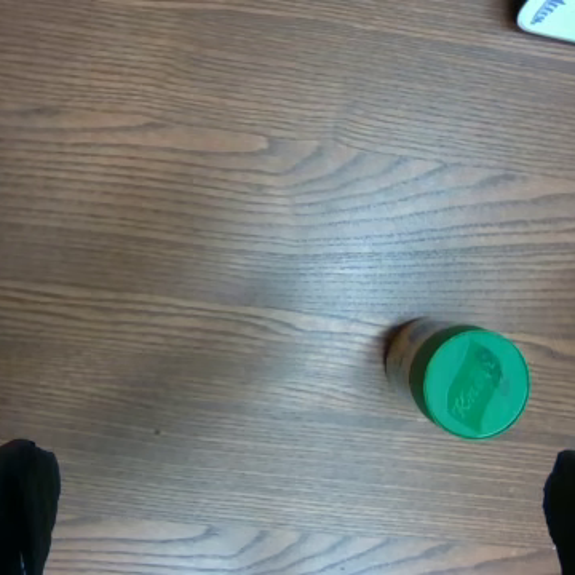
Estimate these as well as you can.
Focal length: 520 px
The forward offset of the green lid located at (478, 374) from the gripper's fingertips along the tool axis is 0.179 metres.
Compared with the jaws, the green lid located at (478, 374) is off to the right.
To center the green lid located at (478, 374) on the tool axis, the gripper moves 0.105 metres right and 0.106 metres down.
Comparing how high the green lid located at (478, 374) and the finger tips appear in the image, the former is higher.
